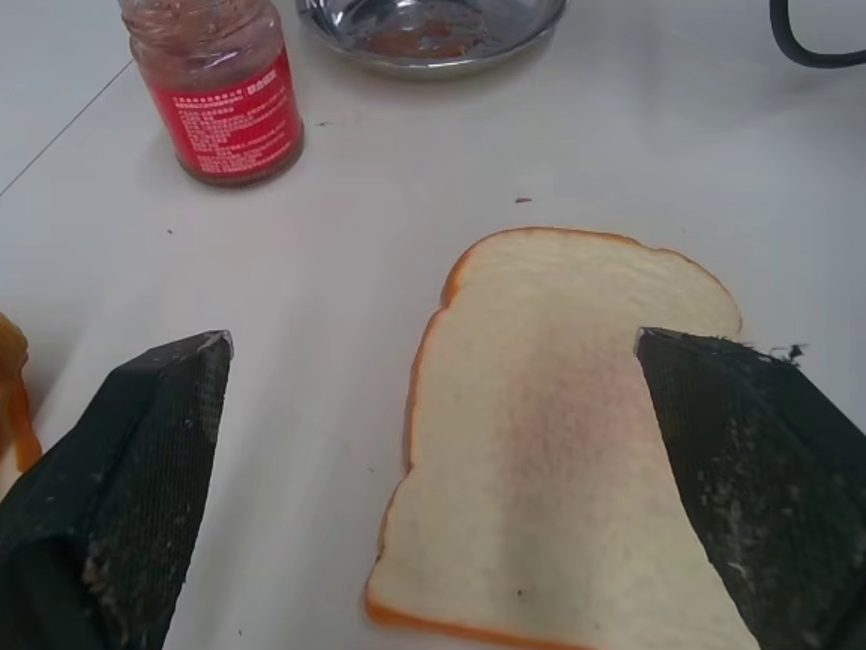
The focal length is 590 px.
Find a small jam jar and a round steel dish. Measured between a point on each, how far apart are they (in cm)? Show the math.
Small jam jar: at (213, 63), depth ≈ 20.4 cm
Round steel dish: at (410, 3), depth ≈ 33.0 cm
Difference across the image ≈ 11.1 cm
Depth difference = 33.0 - 20.4 = 12.6 cm
Straight-line distance = sqrt(difference across the image^2 + depth difference^2) = sqrt(11.1^2 + 12.6^2) = 16.8 cm
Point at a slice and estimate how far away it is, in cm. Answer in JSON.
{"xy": [538, 532], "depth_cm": 15.4}
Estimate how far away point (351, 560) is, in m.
0.16
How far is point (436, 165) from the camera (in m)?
0.25
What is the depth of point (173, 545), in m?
0.07
